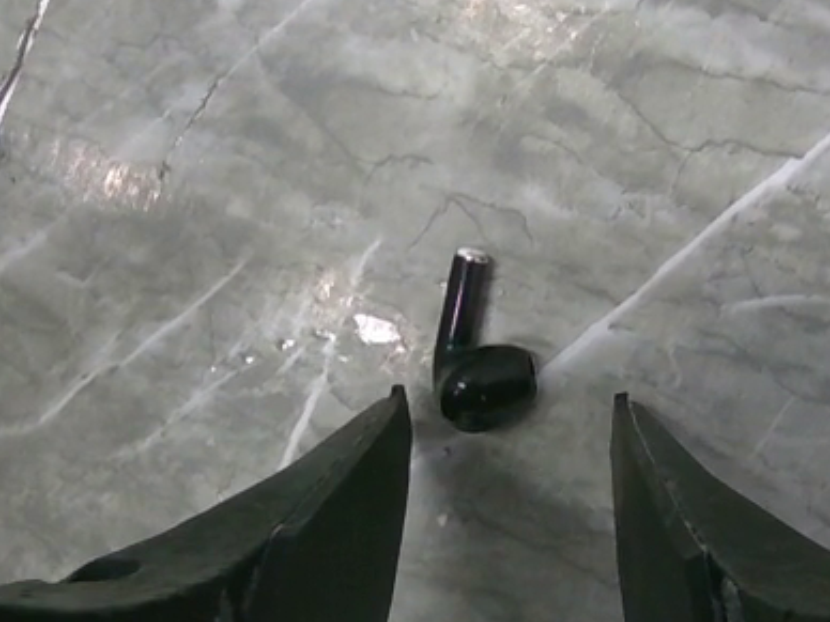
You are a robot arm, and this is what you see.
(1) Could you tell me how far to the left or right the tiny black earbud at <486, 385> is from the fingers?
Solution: 0.4 centimetres left
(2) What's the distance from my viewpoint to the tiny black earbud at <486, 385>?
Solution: 14.7 centimetres
